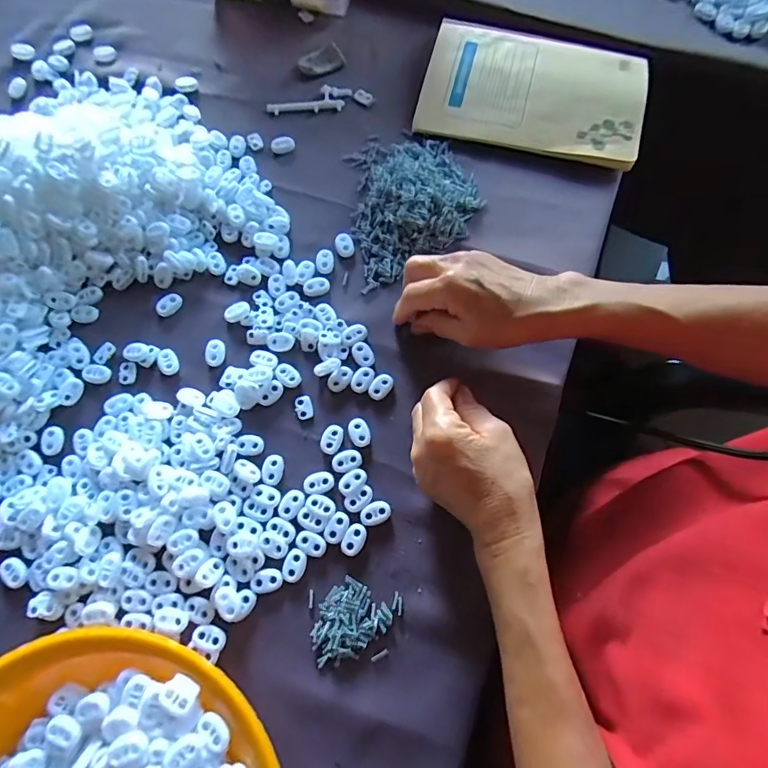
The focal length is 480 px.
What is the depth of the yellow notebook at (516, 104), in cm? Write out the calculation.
Edges: (424, 76), (644, 116)
Physical size ≈ 21.8 cm
Apparent size = √((644 - 424)² + (116 - 76)²) = 224 px
Depth = focal length × physical size / apparent size = 480 × 21.8 / 224 = 46.7 cm
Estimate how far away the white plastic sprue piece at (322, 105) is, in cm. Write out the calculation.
Edges: (266, 105), (351, 96)
Physical size ≈ 8.5 cm
Apparent size = √((351 - 266)² + (105 - 96)²) = 85 px
Depth = focal length × physical size / apparent size = 480 × 8.5 / 85 = 48.0 cm
